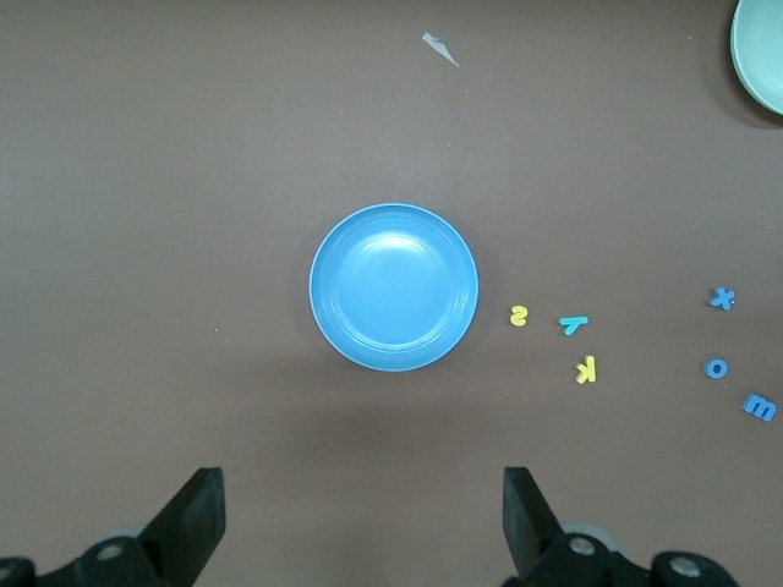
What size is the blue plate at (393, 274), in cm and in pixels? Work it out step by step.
Actual size ≈ 19.7 cm
Edge pixels: (393, 203), (393, 371)
Size in the image = 371 - 203 = 168 px
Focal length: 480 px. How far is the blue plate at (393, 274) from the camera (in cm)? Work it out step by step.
Depth = focal length * actual size / size in the image = 480 * 19.7 / 168 = 56.3 cm
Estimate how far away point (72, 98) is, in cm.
55.4
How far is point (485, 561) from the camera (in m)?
0.61
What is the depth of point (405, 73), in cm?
55.7
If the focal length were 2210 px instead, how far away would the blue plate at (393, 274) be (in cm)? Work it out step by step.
Depth = focal length * actual size / size in the image = 2210 * 19.7 / 168 = 259.1 cm
